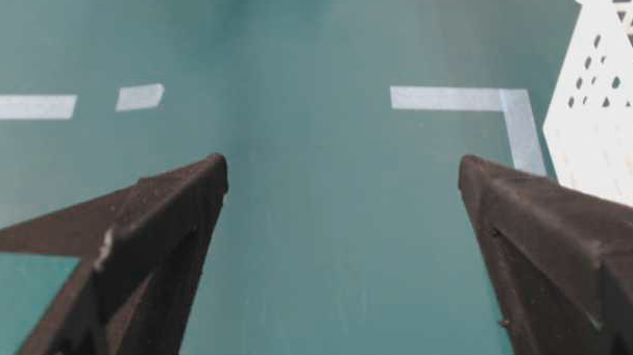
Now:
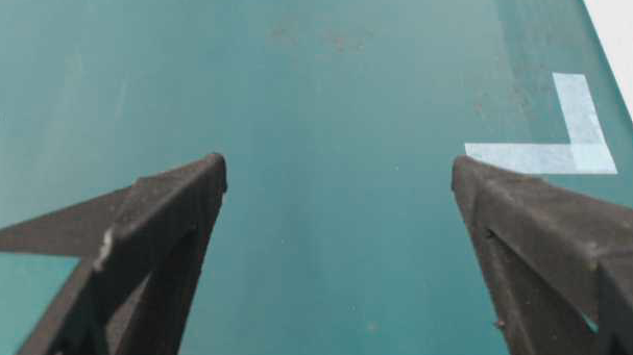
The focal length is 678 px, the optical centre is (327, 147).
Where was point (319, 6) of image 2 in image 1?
out of view
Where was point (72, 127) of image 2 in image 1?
out of view
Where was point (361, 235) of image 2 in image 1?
out of view
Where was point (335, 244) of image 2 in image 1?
out of view
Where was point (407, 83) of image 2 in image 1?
out of view
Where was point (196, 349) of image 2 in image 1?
out of view
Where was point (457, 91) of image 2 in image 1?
out of view
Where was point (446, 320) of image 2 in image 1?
out of view
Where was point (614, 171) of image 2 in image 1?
out of view
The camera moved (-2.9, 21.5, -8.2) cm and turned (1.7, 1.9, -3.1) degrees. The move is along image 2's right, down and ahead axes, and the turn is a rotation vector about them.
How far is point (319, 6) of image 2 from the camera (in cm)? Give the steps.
In image 1: out of view, so can't triangulate
Depth ≈ 38.1 cm
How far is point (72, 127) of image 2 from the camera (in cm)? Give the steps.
In image 1: out of view, so can't triangulate
Depth ≈ 31.4 cm
